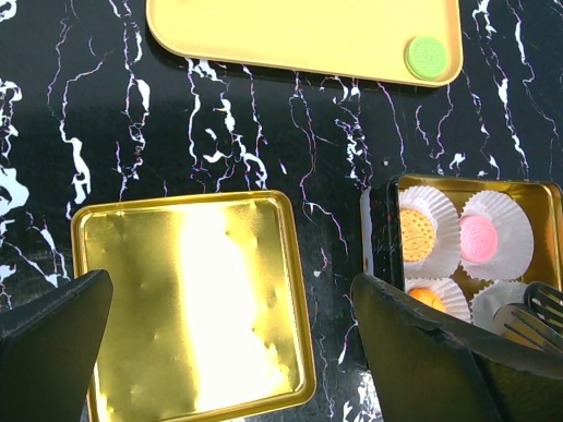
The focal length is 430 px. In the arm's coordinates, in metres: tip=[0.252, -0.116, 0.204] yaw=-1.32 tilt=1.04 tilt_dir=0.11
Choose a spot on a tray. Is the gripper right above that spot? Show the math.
Tray: at (323, 20)
Spot straight below the gripper: (175, 291)
Offset right in the picture: about 0.127 m
Offset up in the picture: about 0.254 m
Picture right, in the arm's axes = (cos(yaw), sin(yaw)) = (cos(-1.32), sin(-1.32)) = (0.248, -0.969)
Picture up, in the arm's axes = (-sin(yaw), cos(yaw)) = (0.969, 0.248)
Move = offset right * picture right + offset up * picture up = 0.127 * (0.248, -0.969) + 0.254 * (0.969, 0.248) = (0.278, -0.060) m
Target = tip + move = (0.252, -0.116) + (0.278, -0.060) = (0.530, -0.176) m
Distance to move = sqrt(0.278^2 + (-0.060)^2) = 0.284 m
Lined up (within 0.02 m)? 0.284 >= 0.02, so no
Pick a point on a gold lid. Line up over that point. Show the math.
Gold lid: at (187, 309)
Spot straight below the gripper: (175, 291)
Offset right in the picture: about 0.010 m
Offset up in the picture: about -0.014 m
Picture right, in the arm's axes = (cos(yaw), sin(yaw)) = (cos(-1.32), sin(-1.32)) = (0.248, -0.969)
Picture up, in the arm's axes = (-sin(yaw), cos(yaw)) = (0.969, 0.248)
Move = offset right * picture right + offset up * picture up = 0.010 * (0.248, -0.969) + (-0.014) * (0.969, 0.248) = (-0.011, -0.013) m
Target = tip + move = (0.252, -0.116) + (-0.011, -0.013) = (0.241, -0.129) m
Distance to move = sqrt((-0.011)^2 + (-0.013)^2) = 0.017 m
Lined up to begin with (within 0.02 m)? 0.017 < 0.02, so yes
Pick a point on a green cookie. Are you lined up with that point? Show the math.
Green cookie: at (424, 57)
Spot straight below the gripper: (175, 291)
Offset right in the picture: about 0.230 m
Offset up in the picture: about 0.230 m
Picture right, in the arm's axes = (cos(yaw), sin(yaw)) = (cos(-1.32), sin(-1.32)) = (0.248, -0.969)
Picture up, in the arm's axes = (-sin(yaw), cos(yaw)) = (0.969, 0.248)
Move = offset right * picture right + offset up * picture up = 0.230 * (0.248, -0.969) + 0.230 * (0.969, 0.248) = (0.280, -0.166) m
Target = tip + move = (0.252, -0.116) + (0.280, -0.166) = (0.532, -0.282) m
Distance to move = sqrt(0.280^2 + (-0.166)^2) = 0.326 m
Lined up (within 0.02 m)? 0.326 >= 0.02, so no
